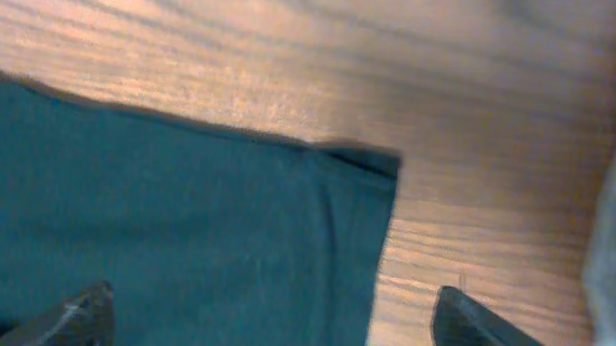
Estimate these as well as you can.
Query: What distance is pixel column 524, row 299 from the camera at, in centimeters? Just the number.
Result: 22
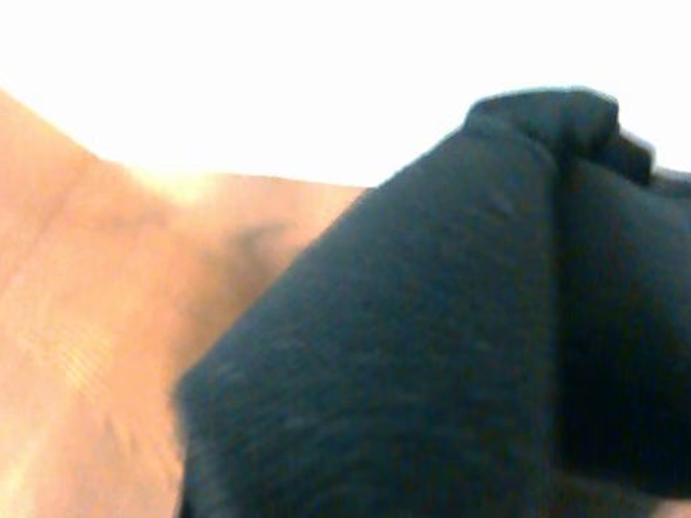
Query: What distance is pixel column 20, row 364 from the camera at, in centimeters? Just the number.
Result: 67
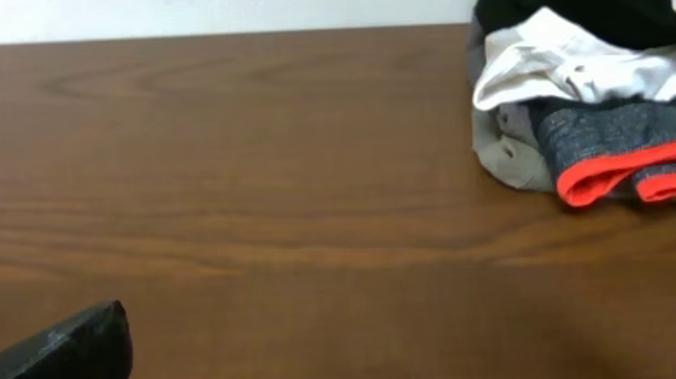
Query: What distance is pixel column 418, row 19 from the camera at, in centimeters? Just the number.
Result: 58
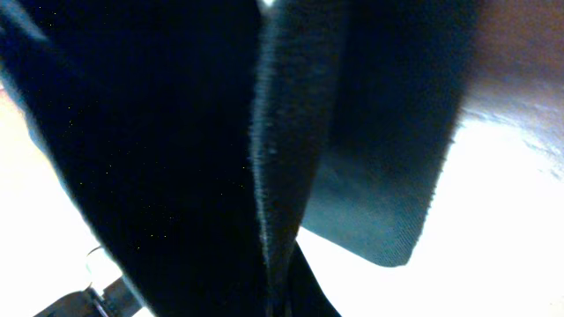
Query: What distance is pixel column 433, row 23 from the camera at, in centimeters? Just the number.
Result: 8
